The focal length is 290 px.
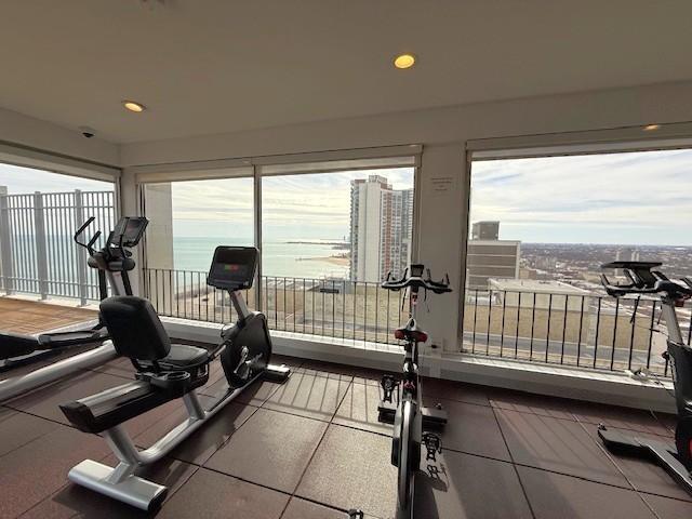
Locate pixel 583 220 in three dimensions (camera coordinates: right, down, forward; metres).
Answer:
(2.10, -0.35, 2.53)

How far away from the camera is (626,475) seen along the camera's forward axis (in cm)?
165

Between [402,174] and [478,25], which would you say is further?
[402,174]

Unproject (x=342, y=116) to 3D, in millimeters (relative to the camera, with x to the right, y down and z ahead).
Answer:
(-37, -1387, 2773)

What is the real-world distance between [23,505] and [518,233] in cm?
376

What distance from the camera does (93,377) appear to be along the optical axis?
266 centimetres

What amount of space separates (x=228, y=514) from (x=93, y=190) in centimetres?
470

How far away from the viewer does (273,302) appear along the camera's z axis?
3.70 meters

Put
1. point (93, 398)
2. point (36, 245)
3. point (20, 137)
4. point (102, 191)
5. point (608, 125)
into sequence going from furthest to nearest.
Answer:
1. point (36, 245)
2. point (102, 191)
3. point (20, 137)
4. point (608, 125)
5. point (93, 398)

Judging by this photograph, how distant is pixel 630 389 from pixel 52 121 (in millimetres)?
5930

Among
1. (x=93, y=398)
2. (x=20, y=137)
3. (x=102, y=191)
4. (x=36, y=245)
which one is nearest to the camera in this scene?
(x=93, y=398)

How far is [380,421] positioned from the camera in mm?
2092

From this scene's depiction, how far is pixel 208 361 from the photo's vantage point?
1.85m

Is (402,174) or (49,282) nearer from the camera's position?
(402,174)

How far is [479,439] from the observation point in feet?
6.32

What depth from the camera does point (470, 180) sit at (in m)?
2.68

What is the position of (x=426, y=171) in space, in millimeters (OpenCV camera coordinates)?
(766, -838, 2723)

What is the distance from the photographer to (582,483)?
1.59 meters

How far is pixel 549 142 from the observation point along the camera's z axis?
93.1 inches

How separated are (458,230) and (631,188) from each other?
1.42 meters

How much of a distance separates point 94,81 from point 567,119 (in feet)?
12.2

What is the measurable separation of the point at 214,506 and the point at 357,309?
2510 millimetres

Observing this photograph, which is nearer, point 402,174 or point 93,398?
point 93,398
